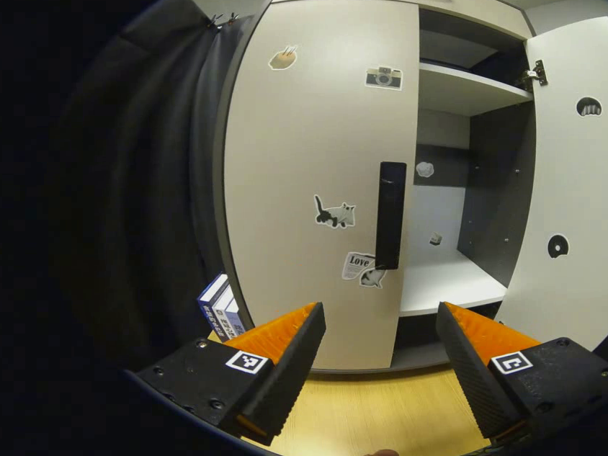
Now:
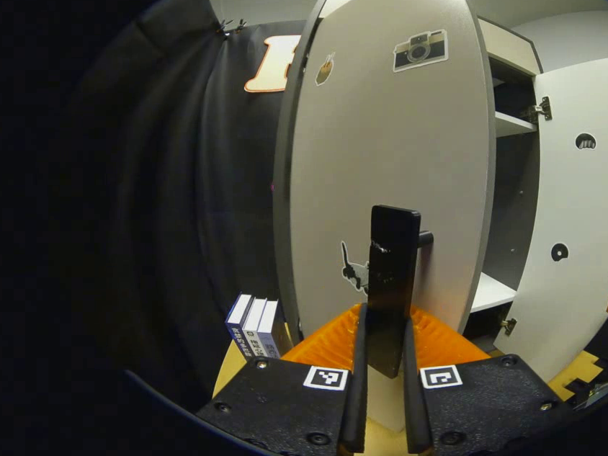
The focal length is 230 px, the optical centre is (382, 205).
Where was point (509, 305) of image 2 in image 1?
[498, 305]
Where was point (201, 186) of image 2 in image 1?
[194, 170]
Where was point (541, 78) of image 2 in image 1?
[533, 41]
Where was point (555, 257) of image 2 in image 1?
[553, 252]
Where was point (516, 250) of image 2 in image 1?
[510, 240]
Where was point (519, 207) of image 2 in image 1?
[514, 189]
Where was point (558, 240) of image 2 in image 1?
[556, 232]
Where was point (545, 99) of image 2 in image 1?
[539, 62]
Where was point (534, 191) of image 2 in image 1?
[530, 170]
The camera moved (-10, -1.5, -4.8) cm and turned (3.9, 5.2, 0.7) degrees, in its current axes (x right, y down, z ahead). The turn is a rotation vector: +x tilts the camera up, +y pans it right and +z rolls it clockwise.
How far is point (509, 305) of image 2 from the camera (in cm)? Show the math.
Same point in image 1: (498, 305)
Lens distortion: too large to triangulate
Estimated depth ≈ 46.7 cm
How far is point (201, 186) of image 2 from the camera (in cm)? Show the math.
Same point in image 1: (194, 170)
Lens distortion: too large to triangulate
Estimated depth ≈ 56.2 cm
